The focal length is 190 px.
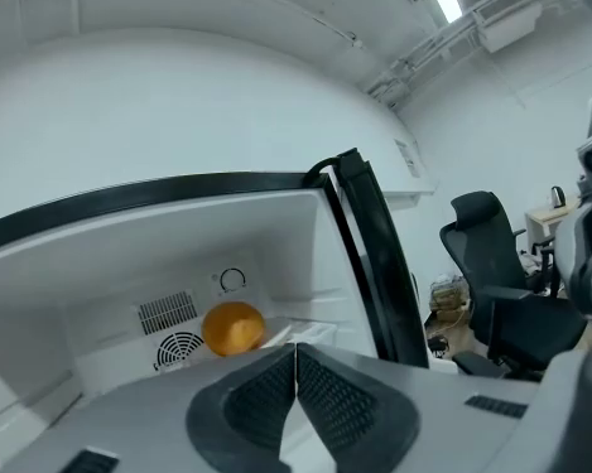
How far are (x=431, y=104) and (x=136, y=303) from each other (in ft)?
11.530

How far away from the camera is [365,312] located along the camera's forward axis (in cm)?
19.2

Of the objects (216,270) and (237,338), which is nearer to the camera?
(237,338)

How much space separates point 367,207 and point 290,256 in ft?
0.404

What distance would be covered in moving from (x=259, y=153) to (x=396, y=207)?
1442 mm

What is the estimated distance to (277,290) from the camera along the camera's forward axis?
1.022 ft

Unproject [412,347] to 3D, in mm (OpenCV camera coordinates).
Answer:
(126, 118, 167)

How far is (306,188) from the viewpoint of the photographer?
0.642ft

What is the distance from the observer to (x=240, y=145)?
0.891 m

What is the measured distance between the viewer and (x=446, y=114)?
1.983 meters

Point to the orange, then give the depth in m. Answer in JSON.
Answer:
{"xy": [231, 328], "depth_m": 0.179}

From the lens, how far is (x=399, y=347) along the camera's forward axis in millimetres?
171

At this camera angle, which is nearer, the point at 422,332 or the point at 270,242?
the point at 422,332

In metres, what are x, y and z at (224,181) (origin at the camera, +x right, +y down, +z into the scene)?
(-0.058, -0.046, 0.147)

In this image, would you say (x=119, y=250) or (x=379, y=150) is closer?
(x=119, y=250)

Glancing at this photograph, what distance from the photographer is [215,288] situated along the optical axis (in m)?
0.307

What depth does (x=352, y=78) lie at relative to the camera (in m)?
1.955

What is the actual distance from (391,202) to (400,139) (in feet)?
3.868
